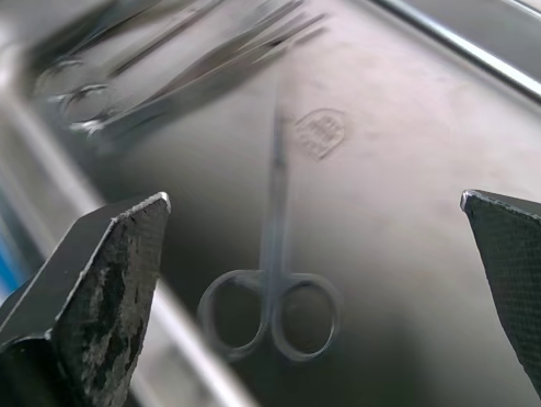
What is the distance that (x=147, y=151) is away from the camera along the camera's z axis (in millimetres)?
151

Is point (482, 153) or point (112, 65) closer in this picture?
point (482, 153)

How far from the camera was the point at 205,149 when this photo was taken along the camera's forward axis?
0.150 meters

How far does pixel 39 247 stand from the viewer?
0.416ft

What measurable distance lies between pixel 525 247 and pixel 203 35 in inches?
5.70

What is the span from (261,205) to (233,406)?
57 mm

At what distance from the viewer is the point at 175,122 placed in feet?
0.513

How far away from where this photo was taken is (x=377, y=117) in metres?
0.149

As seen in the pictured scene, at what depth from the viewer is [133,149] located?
152 mm

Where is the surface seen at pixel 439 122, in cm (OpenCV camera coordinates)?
(5.8, -2.8, 14.6)

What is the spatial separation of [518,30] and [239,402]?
0.159 metres

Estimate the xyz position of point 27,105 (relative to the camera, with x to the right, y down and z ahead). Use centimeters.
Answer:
(-9.2, -3.7, 16.0)

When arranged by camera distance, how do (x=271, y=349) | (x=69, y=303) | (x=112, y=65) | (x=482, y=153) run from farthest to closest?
(x=112, y=65) → (x=482, y=153) → (x=271, y=349) → (x=69, y=303)

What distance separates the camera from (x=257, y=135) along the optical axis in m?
0.151

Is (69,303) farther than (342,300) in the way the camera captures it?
No

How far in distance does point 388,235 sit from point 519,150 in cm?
5.4

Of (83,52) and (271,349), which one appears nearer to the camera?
(271,349)

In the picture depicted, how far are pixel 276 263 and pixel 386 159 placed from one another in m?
0.051

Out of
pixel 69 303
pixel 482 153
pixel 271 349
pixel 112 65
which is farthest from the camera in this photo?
pixel 112 65

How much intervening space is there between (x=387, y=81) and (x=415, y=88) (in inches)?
0.41

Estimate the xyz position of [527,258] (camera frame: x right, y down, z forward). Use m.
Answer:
(0.045, 0.010, 0.076)

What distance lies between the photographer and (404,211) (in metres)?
0.133

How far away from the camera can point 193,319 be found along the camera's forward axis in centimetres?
11.9
